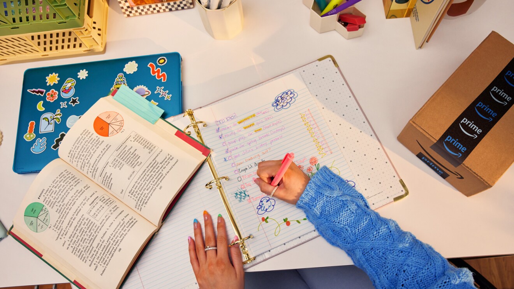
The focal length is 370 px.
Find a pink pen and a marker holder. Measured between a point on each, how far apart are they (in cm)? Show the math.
Pink pen: at (283, 168), depth ≈ 51.9 cm
Marker holder: at (344, 28), depth ≈ 62.3 cm
Gap in the image plane ≈ 25.1 cm
Depth gap = 62.3 - 51.9 = 10.4 cm
Total distance = sqrt(gap in the image plane^2 + depth gap^2) = sqrt(25.1^2 + 10.4^2) = 27.2 cm
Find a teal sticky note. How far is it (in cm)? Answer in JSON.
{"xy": [138, 104], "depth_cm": 60.2}
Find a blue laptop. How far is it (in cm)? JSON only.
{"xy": [80, 94], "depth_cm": 63.5}
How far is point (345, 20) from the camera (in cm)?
62.7
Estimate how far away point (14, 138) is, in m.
0.635
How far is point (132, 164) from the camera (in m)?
0.563
